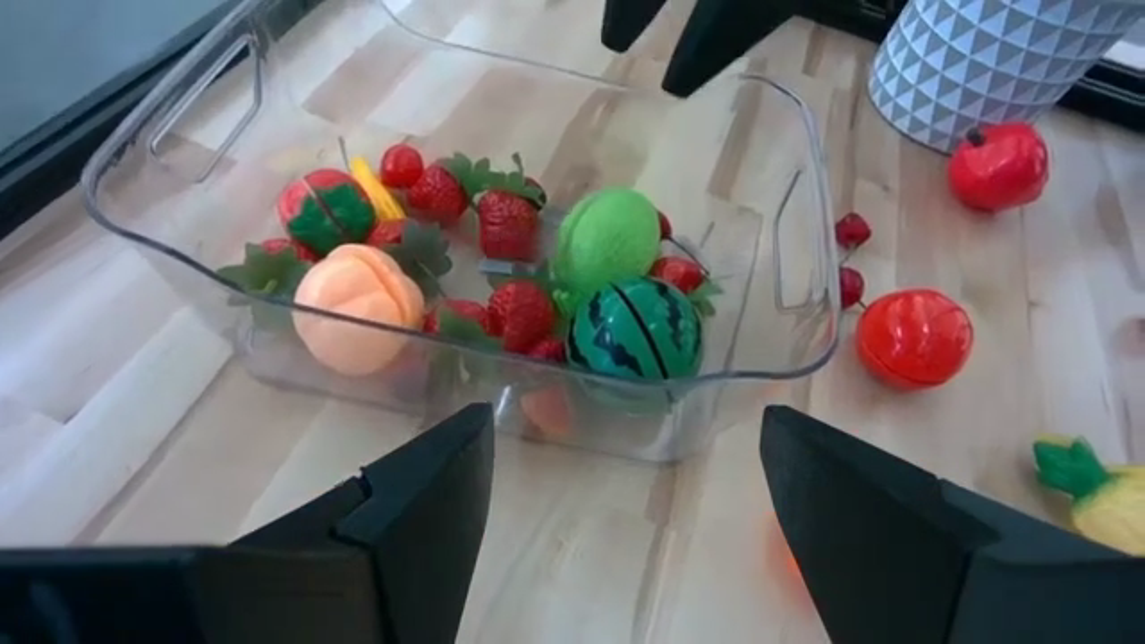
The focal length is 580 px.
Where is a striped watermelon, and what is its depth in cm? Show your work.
Pixel: (632, 331)
Endpoints: (569, 328), (702, 328)
Size in pixels = 702 - 569 = 133 px
Actual size ≈ 5.7 cm
Depth = focal length · actual size / size in pixels = 580 · 5.7 / 133 = 24.9 cm
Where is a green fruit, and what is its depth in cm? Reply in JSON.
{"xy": [607, 237], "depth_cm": 28.5}
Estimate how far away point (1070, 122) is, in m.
0.506
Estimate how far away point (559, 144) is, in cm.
38.4
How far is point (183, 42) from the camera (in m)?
0.358
